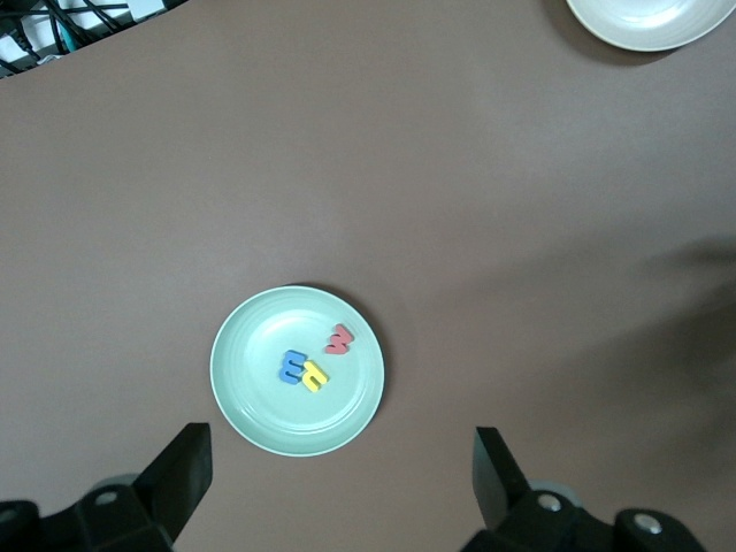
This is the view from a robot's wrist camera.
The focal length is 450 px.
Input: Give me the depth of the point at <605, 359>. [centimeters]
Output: 51 cm.
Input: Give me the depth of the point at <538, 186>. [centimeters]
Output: 50 cm.
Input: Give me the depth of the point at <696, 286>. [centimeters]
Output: 50 cm.
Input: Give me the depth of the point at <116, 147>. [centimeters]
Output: 52 cm.
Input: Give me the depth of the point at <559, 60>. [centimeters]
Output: 48 cm.
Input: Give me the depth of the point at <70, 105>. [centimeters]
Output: 51 cm.
